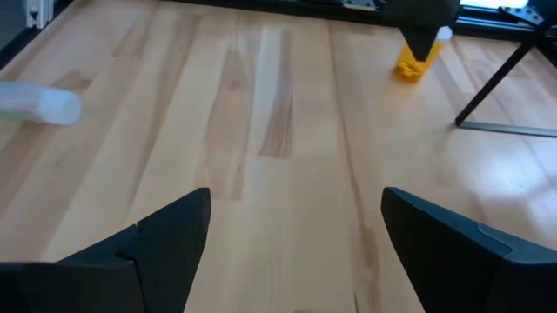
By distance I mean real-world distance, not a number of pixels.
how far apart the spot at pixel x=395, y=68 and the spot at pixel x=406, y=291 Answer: A string stretched from the spot at pixel x=395, y=68 to the spot at pixel x=406, y=291 would measure 10.9 inches.
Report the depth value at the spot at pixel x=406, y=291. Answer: Relative to the camera, the spot at pixel x=406, y=291 sits at a depth of 8.1 inches.
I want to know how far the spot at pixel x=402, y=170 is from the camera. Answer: The picture puts the spot at pixel x=402, y=170 at a depth of 10.8 inches.
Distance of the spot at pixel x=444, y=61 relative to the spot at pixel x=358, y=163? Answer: The actual distance between the spot at pixel x=358, y=163 and the spot at pixel x=444, y=61 is close to 9.9 inches.
